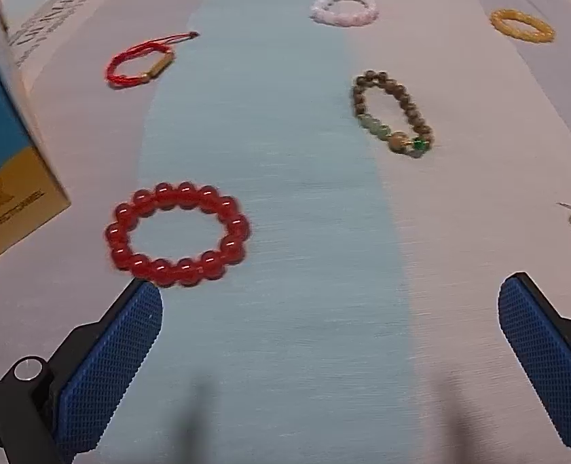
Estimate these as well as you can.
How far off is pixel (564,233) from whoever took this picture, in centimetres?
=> around 20cm
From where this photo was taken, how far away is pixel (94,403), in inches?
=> around 3in
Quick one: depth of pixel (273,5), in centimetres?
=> around 37cm
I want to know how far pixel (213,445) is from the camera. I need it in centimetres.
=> around 16cm
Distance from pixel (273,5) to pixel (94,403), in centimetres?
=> around 39cm
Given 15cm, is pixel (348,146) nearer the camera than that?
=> no
